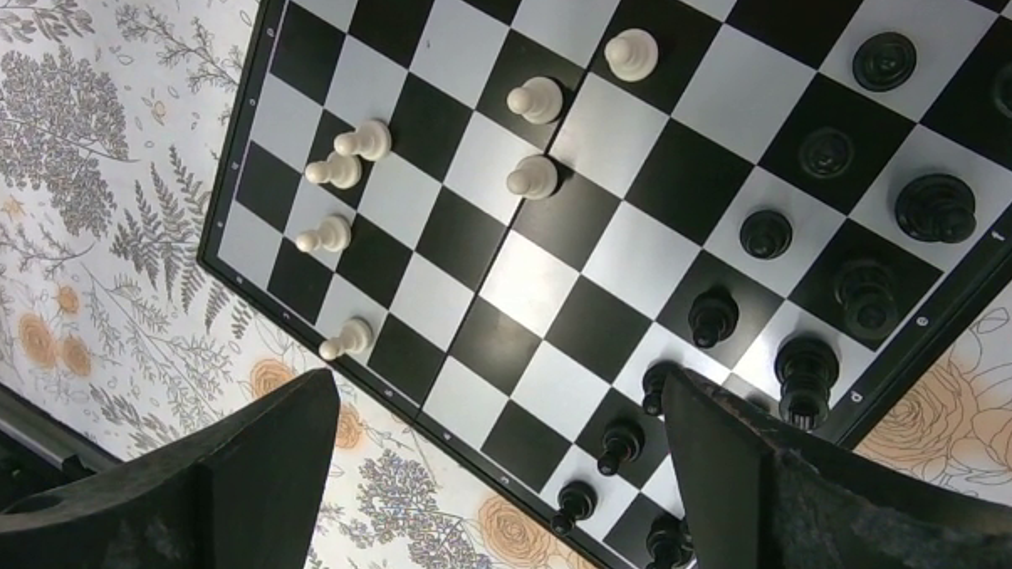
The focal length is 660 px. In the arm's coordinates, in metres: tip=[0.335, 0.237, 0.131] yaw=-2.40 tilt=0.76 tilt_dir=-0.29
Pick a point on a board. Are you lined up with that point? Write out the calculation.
Board: pixel (631, 252)
Where the gripper would land if lowered straight down: (623, 293)
Offset right in the image: about 0.003 m
Offset up in the image: about 0.015 m
Image right, in the arm's axes = (cos(yaw), sin(yaw)) = (cos(-2.40), sin(-2.40)) = (-0.737, -0.675)
Image up, in the arm's axes = (-sin(yaw), cos(yaw)) = (0.675, -0.737)
Move = offset right * image right + offset up * image up = 0.003 * (-0.737, -0.675) + 0.015 * (0.675, -0.737) = (0.008, -0.013) m
Goal = tip + move = (0.335, 0.237) + (0.008, -0.013) = (0.343, 0.224) m
Length of the move = sqrt(0.008^2 + (-0.013)^2) = 0.015 m
Lined up (within 0.02 m)? 0.015 < 0.02, so yes
